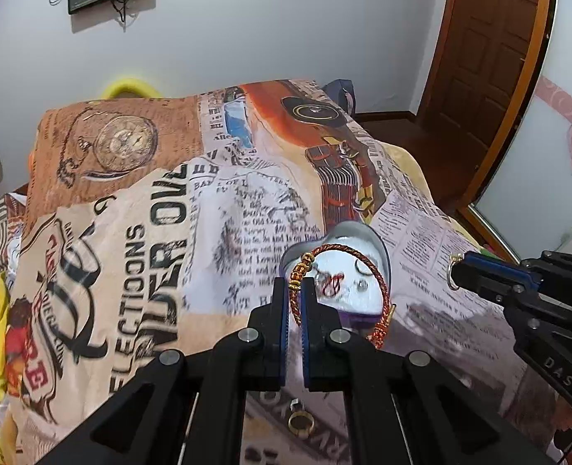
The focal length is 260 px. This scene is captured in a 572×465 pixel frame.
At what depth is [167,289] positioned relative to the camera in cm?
19.3

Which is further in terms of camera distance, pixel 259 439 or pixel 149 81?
pixel 149 81

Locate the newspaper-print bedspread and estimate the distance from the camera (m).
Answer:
(221,211), 0.245 m

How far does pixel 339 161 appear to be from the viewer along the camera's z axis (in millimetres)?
386

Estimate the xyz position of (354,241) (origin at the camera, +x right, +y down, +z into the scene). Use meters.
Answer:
(0.065, 0.008, 0.239)

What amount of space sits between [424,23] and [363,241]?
79.74 inches

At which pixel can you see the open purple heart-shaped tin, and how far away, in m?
[381, 247], 0.225 m

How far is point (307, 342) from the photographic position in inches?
3.24

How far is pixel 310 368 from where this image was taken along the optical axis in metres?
0.07

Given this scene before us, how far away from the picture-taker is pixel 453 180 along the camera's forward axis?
136.4cm

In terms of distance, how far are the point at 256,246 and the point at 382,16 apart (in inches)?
67.38

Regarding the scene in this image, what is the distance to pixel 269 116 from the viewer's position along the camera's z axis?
0.52m

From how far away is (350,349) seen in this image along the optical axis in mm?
74

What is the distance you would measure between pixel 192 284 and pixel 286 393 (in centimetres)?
11.7

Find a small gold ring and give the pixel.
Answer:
(300, 424)

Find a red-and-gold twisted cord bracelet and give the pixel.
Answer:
[378,282]

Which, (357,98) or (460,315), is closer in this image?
(460,315)

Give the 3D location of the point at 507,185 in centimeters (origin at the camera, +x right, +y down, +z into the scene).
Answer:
(99.7, -19.9, 81.2)

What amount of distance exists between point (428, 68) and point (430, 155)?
2.422 ft

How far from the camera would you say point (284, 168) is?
322mm

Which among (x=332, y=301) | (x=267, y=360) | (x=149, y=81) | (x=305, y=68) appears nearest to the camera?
(x=267, y=360)
